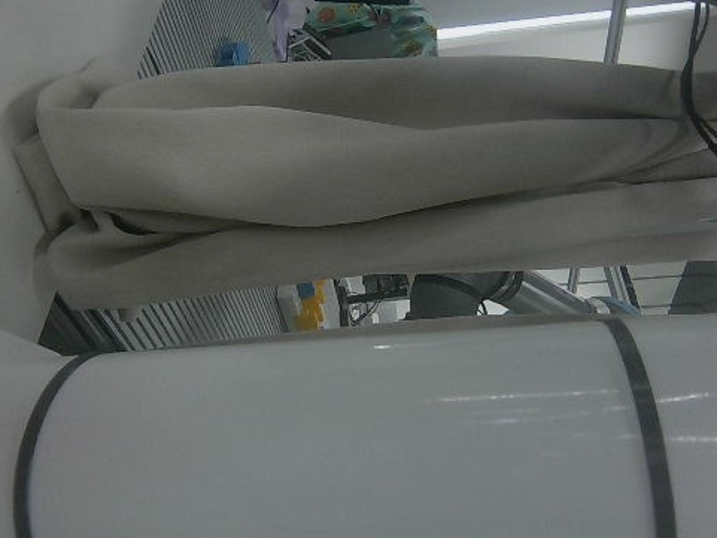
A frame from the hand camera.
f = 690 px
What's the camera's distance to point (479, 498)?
Roughly 10.7 inches
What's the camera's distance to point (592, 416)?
Roughly 10.7 inches
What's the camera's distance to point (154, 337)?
Roughly 36.3 inches
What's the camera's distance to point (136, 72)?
Roughly 36.5 inches
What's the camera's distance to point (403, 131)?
Roughly 25.6 inches
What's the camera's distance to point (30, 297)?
Roughly 25.1 inches
